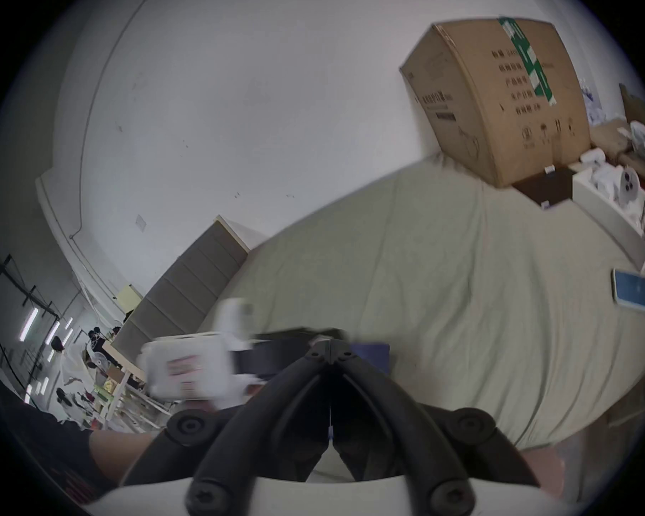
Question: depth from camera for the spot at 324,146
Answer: In camera coordinates, the spot at 324,146 has a depth of 1013 mm.

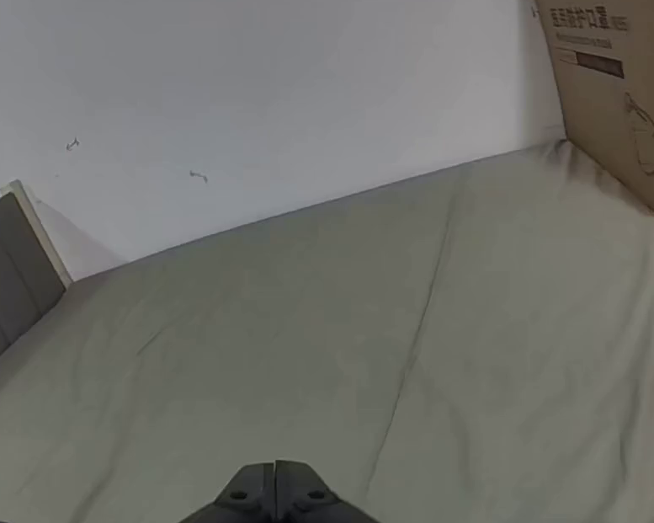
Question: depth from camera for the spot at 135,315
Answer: In camera coordinates, the spot at 135,315 has a depth of 949 mm.

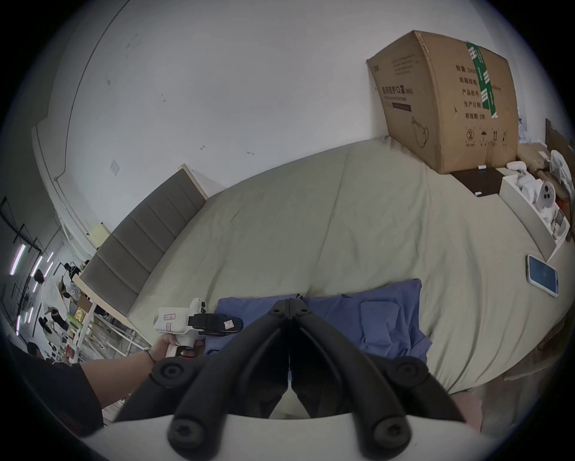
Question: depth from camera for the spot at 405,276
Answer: In camera coordinates, the spot at 405,276 has a depth of 271 mm.

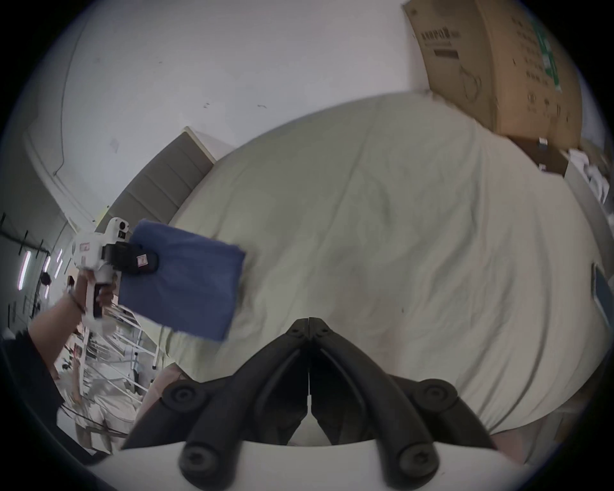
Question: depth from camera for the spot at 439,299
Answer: In camera coordinates, the spot at 439,299 has a depth of 167 mm.

